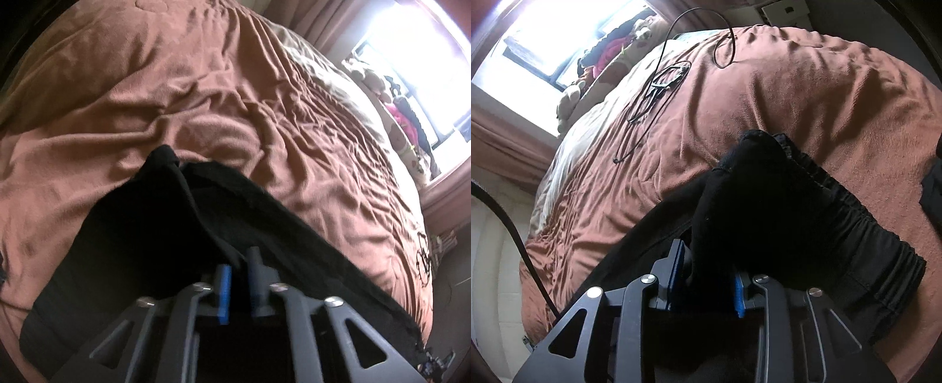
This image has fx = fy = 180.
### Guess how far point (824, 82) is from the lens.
Approximately 11.8 centimeters

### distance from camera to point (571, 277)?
Approximately 30.3 centimeters

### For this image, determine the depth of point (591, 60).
Approximately 77.6 centimeters

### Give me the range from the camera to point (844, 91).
Approximately 11.1 centimeters

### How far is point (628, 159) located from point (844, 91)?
Approximately 30.9 centimeters

